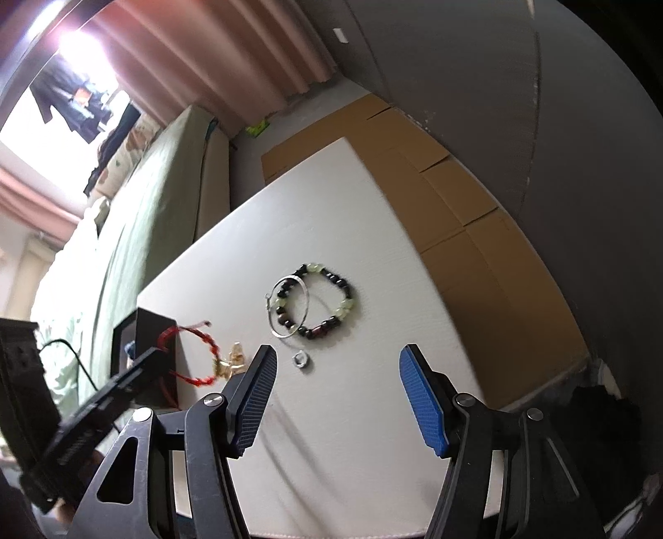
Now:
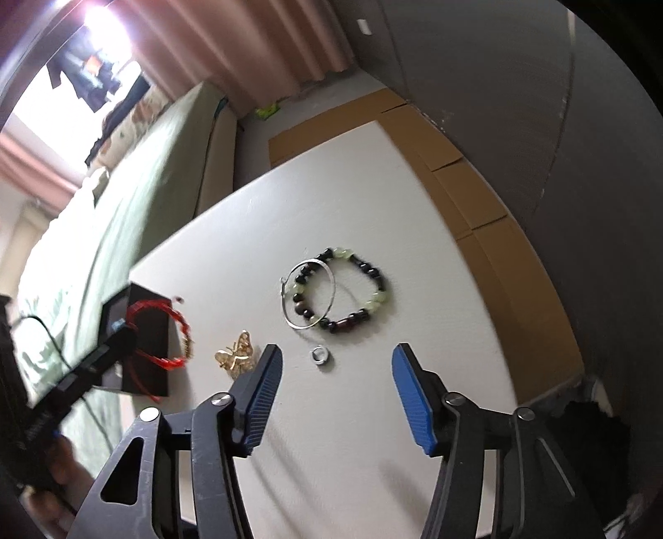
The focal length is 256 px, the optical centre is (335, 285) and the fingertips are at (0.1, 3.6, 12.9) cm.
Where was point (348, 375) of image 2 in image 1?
[325, 376]
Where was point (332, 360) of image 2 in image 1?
[311, 363]
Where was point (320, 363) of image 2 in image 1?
[301, 366]
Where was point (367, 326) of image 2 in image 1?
[338, 331]
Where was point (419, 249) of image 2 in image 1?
[382, 258]
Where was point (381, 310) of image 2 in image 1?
[350, 316]
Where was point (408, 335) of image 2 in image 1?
[374, 337]
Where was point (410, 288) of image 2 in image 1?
[375, 294]
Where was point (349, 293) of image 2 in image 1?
[322, 303]
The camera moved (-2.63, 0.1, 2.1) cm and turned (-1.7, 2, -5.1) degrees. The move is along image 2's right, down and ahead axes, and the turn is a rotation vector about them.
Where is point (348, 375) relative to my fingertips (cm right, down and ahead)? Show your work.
In image 1: (325, 376)
Lens distortion: small
Corrected for the turn = (325, 376) rotated by (1.7, -2, 5.1) degrees = (309, 366)
Shift in x = 309 − 348 = -39 px
Pixels from centre = 309 − 335 = -26 px
Depth = (focal length × move right − pixels from centre × move ahead) ÷ shift = (256 × (-2.63) − (-26) × 2.1) ÷ (-39) = (-673.28 − (-54.6)) ÷ (-39) = -618.68 ÷ (-39) = 15.9 cm
Right of the camera ≈ 0.9 cm
Down from the camera ≈ 5.8 cm
From the fingertips = (right, down, depth) − fingertips = (0.9, 5.8, 15.9) − (0.1, 3.6, 12.9) = (0.8, 2.2, 3.0) cm
Between the fingers? no
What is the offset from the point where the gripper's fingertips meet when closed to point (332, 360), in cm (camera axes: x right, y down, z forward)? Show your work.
In image 1: (311, 363)
Lens distortion: small
Corrected for the turn = (311, 363) rotated by (1.7, -2, 5.1) degrees = (296, 352)
Shift in x = 296 − 332 = -36 px
Pixels from centre = 296 − 335 = -39 px
Depth = (focal length × move right − pixels from centre × move ahead) ÷ shift = (256 × (-2.63) − (-39) × 2.1) ÷ (-36) = (-673.28 − (-81.9)) ÷ (-36) = -591.38 ÷ (-36) = 16.4 cm
Right of the camera = (x − centre x) × depth ÷ focal length = (332 − 335) × 16.4 ÷ 256 = -0.2 cm
Down from the camera = (y − centre y) × depth ÷ focal length = (360 − 285) × 16.4 ÷ 256 = 4.8 cm
From the fingertips = (right, down, depth) − fingertips = (-0.2, 4.8, 16.4) − (0.1, 3.6, 12.9) = (-0.3, 1.2, 3.5) cm
Between the fingers? no
